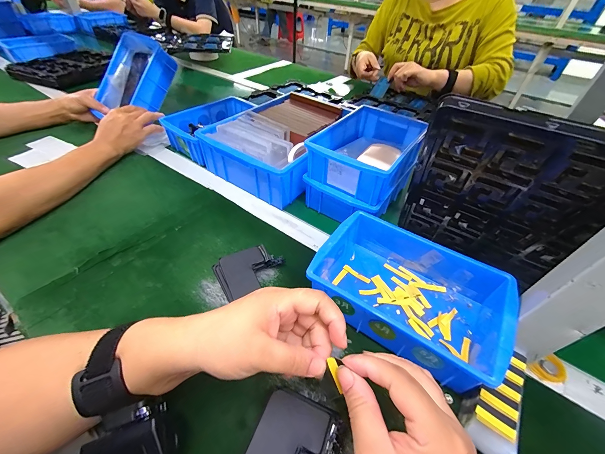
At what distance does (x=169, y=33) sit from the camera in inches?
56.05

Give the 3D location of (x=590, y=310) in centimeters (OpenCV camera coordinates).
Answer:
(23.2, 6.7, 21.4)

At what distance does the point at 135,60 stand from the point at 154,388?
74.6 cm

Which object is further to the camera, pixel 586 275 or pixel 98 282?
pixel 98 282

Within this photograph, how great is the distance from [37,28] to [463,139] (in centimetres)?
195.7

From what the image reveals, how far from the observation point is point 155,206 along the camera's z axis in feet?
1.477

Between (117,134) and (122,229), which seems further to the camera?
(117,134)

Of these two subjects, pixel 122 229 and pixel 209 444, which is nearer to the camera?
pixel 209 444

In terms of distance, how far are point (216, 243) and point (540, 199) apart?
1.277ft

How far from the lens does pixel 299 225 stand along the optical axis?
0.435 metres

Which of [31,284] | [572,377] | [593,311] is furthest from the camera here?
[31,284]

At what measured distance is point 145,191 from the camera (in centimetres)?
48.7

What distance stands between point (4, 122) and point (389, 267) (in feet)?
2.840

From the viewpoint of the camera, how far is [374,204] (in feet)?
1.251

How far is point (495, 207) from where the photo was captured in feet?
0.945

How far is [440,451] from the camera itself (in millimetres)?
140

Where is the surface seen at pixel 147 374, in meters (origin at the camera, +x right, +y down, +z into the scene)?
(-0.114, 0.108, 0.195)

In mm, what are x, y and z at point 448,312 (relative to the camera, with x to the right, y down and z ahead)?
(174, 101, 318)

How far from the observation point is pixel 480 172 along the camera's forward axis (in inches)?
10.52

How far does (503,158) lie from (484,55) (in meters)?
0.792

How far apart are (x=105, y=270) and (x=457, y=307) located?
1.494 feet

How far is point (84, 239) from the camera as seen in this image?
39.2 cm

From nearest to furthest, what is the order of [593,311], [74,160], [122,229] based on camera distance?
[593,311] < [122,229] < [74,160]
